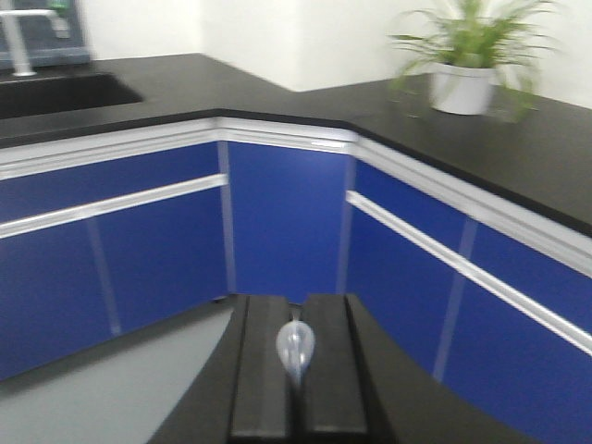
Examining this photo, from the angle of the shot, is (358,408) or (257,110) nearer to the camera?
(358,408)

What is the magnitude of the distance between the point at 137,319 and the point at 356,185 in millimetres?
762

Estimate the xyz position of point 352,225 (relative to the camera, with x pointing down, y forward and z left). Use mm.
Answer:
(50, 1260, -158)

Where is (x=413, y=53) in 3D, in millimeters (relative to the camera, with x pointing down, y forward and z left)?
(-528, 1569, -401)

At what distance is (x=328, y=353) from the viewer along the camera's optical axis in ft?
0.297

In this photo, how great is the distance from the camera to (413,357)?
1137 millimetres

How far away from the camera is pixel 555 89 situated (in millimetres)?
1364

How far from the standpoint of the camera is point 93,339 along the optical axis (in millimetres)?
1311

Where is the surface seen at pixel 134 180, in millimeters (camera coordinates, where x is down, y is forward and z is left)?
(-69, 1190, 419)

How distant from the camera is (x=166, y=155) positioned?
3.975 feet

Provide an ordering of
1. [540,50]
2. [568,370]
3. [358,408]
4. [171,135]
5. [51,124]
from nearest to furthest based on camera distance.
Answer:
[358,408] < [568,370] < [51,124] < [171,135] < [540,50]

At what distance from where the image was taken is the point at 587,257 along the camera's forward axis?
730 millimetres

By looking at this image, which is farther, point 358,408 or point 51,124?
point 51,124

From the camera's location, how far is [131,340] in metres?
1.393

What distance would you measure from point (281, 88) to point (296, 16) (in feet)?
0.703

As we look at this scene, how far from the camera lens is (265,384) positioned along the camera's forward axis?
81 mm

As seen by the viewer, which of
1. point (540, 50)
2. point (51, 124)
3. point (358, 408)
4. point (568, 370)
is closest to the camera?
point (358, 408)

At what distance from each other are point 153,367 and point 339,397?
53.79 inches

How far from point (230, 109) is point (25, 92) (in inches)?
27.10

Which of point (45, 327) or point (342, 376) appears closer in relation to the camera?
point (342, 376)

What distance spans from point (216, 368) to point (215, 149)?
1.230 metres

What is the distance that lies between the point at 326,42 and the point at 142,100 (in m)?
0.557

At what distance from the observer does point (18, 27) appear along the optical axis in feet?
4.651
